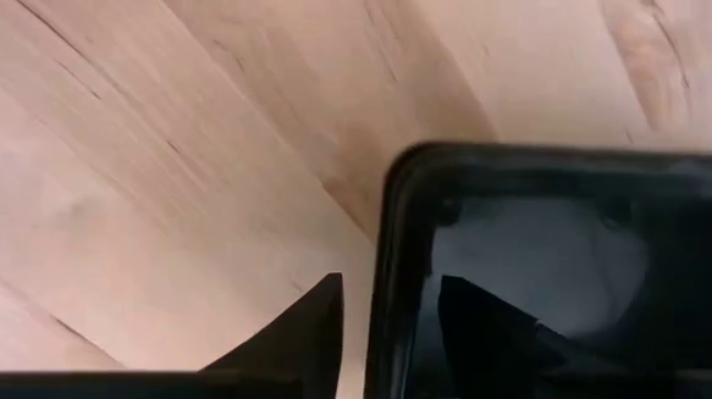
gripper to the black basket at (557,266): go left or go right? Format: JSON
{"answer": "right"}
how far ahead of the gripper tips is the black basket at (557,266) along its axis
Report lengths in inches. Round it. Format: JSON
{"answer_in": 1}
